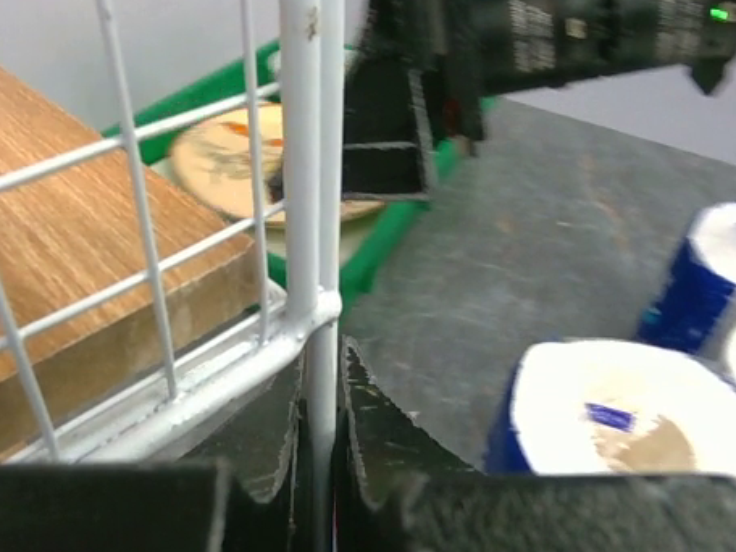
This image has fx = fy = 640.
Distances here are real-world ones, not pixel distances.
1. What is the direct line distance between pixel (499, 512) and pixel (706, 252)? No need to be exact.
They're about 37 centimeters apart.
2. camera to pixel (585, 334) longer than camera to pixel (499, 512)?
yes
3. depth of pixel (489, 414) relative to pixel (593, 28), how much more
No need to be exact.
13 centimeters behind.
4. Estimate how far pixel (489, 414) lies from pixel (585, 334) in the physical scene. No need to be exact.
It's about 11 centimeters.
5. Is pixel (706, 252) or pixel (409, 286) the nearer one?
Pixel (706, 252) is closer to the camera.
